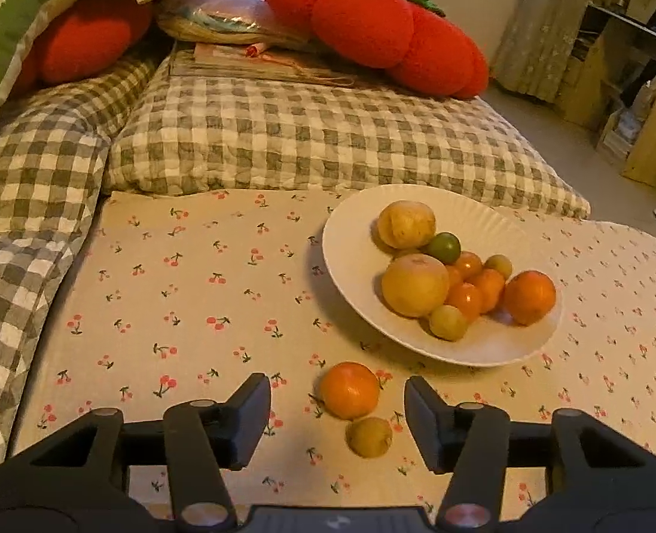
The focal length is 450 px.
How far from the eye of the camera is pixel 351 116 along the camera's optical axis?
48.4 cm

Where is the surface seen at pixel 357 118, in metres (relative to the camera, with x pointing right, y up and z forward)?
(0.033, 0.168, 0.485)

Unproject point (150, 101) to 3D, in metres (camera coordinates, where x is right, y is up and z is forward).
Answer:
(-0.203, 0.190, 0.457)

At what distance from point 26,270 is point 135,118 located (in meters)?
0.23

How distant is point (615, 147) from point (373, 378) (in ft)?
6.94

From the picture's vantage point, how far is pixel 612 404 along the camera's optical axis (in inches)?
12.91

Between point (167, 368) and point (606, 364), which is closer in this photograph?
point (167, 368)

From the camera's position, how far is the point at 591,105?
2089mm

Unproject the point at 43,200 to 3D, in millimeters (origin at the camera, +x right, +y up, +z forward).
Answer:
(-248, 59, 327)

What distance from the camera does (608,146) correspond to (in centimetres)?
181.6

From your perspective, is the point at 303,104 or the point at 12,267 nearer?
the point at 12,267

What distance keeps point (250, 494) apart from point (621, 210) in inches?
68.29

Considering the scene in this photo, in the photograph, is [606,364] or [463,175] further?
[463,175]

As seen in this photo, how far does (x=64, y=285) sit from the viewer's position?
322 mm

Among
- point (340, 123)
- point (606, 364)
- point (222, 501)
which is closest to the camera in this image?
point (222, 501)

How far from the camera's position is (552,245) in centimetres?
49.0

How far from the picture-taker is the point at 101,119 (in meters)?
0.44

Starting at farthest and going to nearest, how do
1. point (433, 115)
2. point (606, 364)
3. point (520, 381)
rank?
point (433, 115) → point (606, 364) → point (520, 381)

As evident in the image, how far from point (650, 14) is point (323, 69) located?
2495 mm

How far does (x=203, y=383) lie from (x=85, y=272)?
150 millimetres

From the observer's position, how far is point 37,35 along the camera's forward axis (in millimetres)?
366

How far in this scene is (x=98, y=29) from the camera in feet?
1.48

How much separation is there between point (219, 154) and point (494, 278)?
0.28 metres
